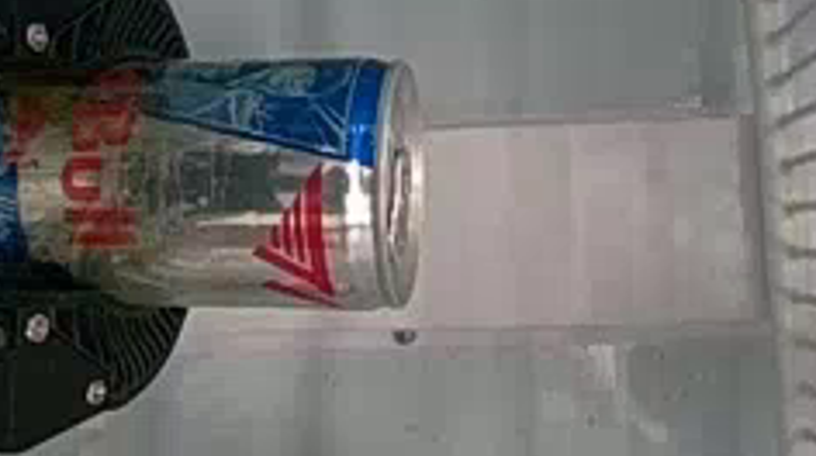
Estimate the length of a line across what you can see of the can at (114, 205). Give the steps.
Real size ~ 4.5 cm
Endpoints: (114, 70), (114, 295)
Apparent size = 295 - 70 = 225 px
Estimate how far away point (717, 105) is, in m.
0.315
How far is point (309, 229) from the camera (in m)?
0.134
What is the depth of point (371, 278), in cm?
13.8
